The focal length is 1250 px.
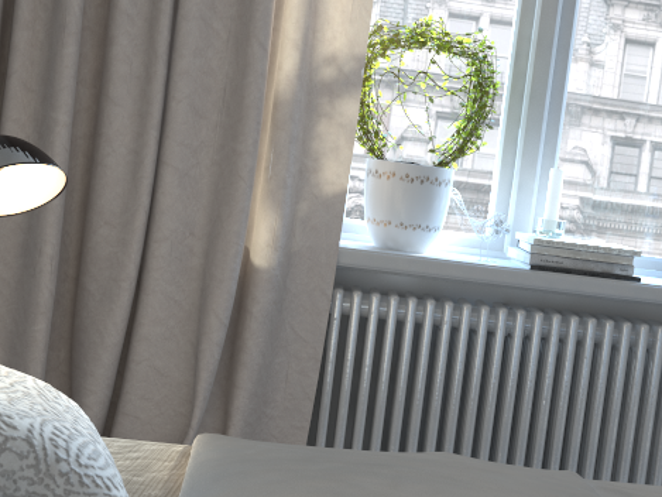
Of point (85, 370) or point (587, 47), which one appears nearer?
point (85, 370)

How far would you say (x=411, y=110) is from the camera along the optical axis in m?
3.16

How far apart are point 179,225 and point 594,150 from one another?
109 cm

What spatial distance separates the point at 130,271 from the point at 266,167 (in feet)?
1.21

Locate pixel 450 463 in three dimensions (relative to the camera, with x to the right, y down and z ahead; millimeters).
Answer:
(152, 274, 1583)

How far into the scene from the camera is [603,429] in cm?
303

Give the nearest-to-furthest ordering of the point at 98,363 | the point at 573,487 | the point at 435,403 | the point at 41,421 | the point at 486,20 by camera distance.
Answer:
the point at 41,421, the point at 573,487, the point at 98,363, the point at 435,403, the point at 486,20

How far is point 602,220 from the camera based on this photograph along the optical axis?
3.19 meters

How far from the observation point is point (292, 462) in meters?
1.49

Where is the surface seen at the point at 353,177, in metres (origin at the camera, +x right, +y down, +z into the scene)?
(0.06, -0.18, 3.17)

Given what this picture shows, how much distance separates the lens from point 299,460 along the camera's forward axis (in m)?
1.50

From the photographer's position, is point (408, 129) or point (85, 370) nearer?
point (85, 370)

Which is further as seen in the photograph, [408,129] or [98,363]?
[408,129]

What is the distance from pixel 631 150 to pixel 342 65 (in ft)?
2.76

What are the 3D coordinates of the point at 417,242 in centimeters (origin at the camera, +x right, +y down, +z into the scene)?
(21, -2, 298)

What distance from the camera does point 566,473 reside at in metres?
1.73

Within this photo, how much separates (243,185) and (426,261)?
18.1 inches

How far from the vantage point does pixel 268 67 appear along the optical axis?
9.31 ft

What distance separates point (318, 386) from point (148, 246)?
0.58 meters

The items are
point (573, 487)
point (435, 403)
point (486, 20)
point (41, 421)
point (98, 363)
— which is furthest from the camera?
point (486, 20)

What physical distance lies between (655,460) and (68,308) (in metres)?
1.42

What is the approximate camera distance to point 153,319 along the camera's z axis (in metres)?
2.78

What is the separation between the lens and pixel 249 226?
2848mm
